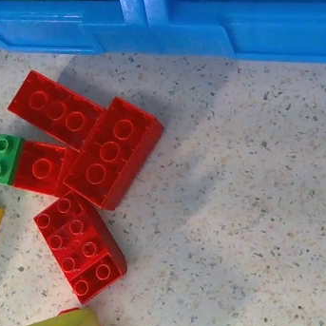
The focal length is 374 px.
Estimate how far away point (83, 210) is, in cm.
22.7
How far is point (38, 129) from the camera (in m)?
0.264
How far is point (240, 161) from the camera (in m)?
0.234
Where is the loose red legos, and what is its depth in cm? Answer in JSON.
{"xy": [113, 152], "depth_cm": 23.2}
